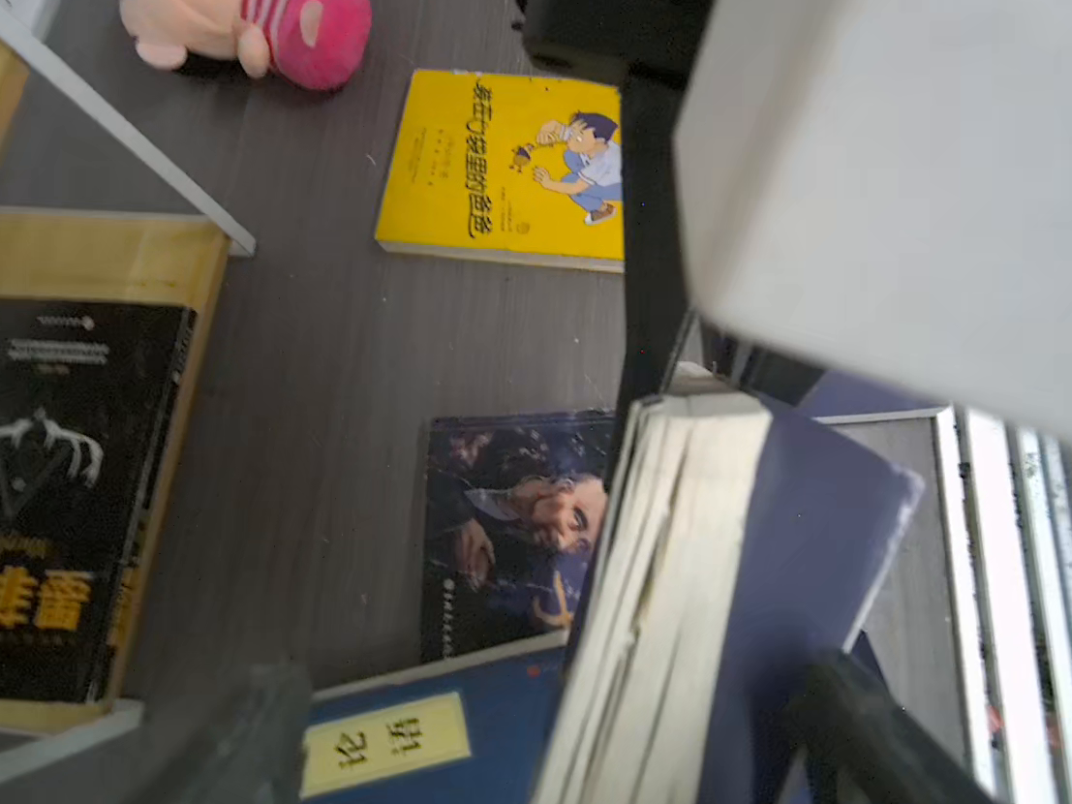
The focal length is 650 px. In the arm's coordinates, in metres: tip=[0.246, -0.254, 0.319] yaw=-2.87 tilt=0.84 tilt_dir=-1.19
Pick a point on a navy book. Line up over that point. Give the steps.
Navy book: at (510, 473)
Where the gripper would land: (544, 695)
Offset right in the picture ~ -0.053 m
Offset up in the picture ~ 0.075 m
Picture right, in the arm's axes = (cos(yaw), sin(yaw)) = (cos(-2.87), sin(-2.87)) = (-0.963, -0.268)
Picture up, in the arm's axes = (-sin(yaw), cos(yaw)) = (0.268, -0.963)
Move = offset right * picture right + offset up * picture up = -0.053 * (-0.963, -0.268) + 0.075 * (0.268, -0.963) = (0.071, -0.058) m
New position = tip + move = (0.246, -0.254) + (0.071, -0.058) = (0.317, -0.312) m
Distance to move = sqrt(0.071**2 + (-0.058)**2) = 0.092 m
Lined up before moving (within 0.02 m)? 0.092 >= 0.02, so no
